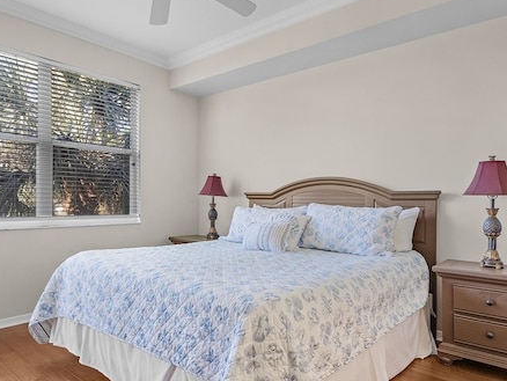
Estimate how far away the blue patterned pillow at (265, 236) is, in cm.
285.2
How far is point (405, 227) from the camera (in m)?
2.830
